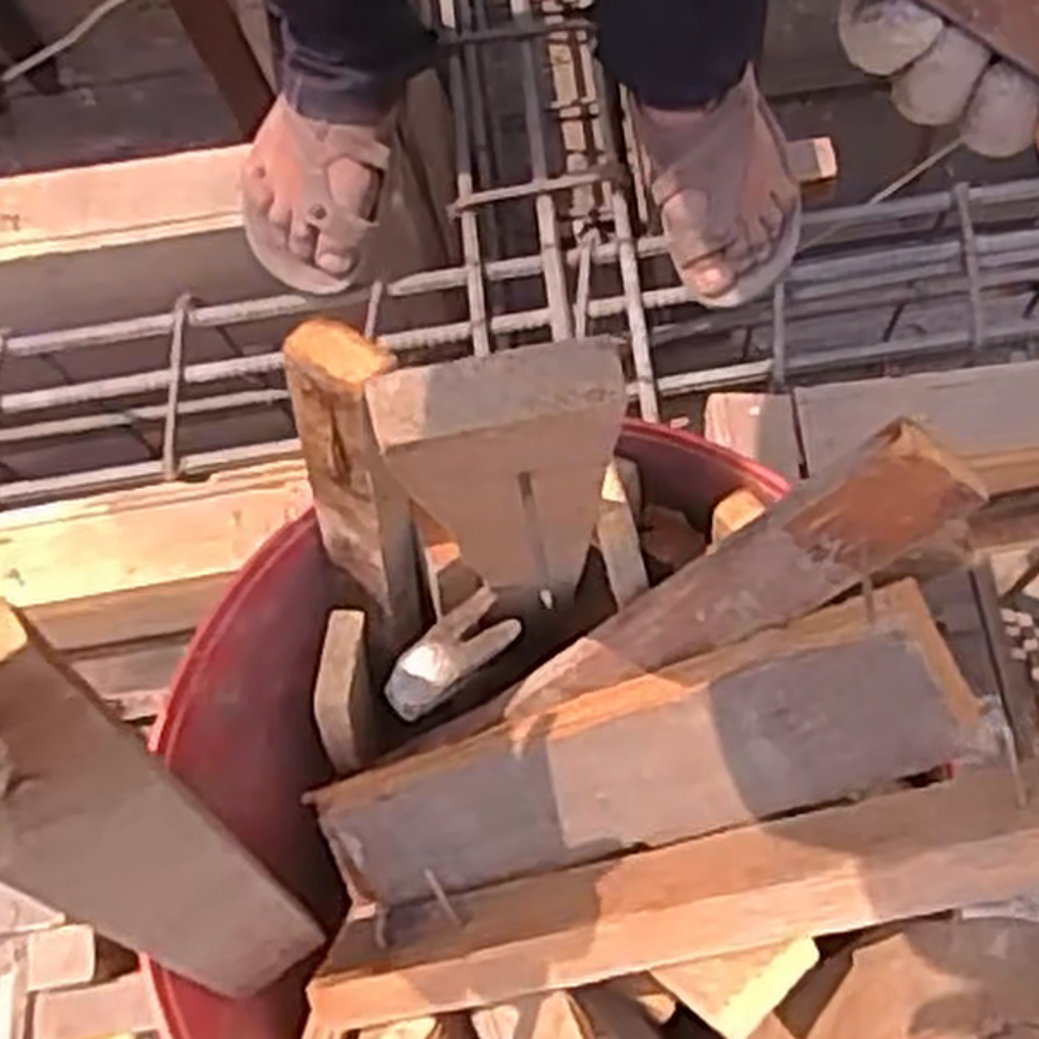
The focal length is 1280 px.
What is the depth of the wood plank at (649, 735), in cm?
47.8
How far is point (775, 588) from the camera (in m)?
0.44
